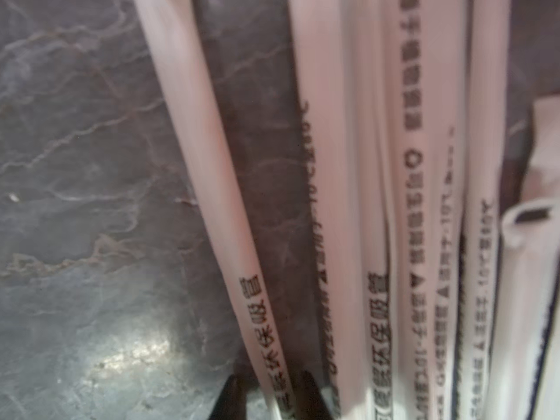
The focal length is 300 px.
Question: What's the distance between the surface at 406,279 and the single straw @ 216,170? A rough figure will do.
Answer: 0.06 m.

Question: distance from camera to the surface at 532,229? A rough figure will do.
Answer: 0.09 m.

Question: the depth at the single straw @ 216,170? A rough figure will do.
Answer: 0.08 m.

